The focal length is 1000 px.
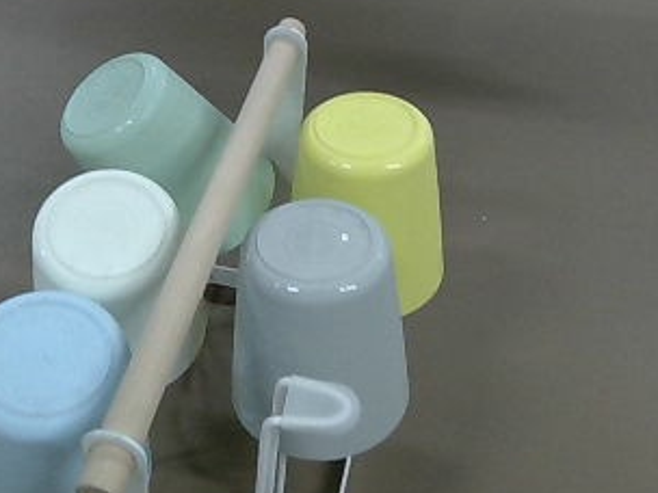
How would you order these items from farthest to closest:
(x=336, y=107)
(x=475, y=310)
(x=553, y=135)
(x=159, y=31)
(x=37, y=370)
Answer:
(x=159, y=31) > (x=553, y=135) > (x=475, y=310) > (x=336, y=107) > (x=37, y=370)

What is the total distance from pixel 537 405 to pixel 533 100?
0.270 m

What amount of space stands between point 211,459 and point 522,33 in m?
0.449

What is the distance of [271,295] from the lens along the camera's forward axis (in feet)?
1.199

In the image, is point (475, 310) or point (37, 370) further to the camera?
point (475, 310)

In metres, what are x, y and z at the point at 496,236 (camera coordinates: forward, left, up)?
(0.620, -0.102, 0.006)

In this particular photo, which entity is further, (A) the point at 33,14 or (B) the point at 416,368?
(A) the point at 33,14

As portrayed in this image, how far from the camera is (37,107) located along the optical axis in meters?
0.680

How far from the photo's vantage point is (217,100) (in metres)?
0.699

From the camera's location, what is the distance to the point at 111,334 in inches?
13.39

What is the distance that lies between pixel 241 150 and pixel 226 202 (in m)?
0.030

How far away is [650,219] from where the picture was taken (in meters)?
0.641

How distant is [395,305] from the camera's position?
38.9 centimetres

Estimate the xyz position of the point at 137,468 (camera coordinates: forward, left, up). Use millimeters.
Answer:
(296, 57, -66)

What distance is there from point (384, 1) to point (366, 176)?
43.0cm

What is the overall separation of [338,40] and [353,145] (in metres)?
0.364

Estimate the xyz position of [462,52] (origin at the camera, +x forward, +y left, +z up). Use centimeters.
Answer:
(76.1, -10.1, 14.7)

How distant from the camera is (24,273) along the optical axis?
1.870ft

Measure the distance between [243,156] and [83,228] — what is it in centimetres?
6.7

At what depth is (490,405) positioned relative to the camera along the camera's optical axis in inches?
20.86

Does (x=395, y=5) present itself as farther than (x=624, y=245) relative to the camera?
Yes

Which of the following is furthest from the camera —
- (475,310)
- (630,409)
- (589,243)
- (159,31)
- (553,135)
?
(159,31)

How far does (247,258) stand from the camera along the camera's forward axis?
0.375 metres
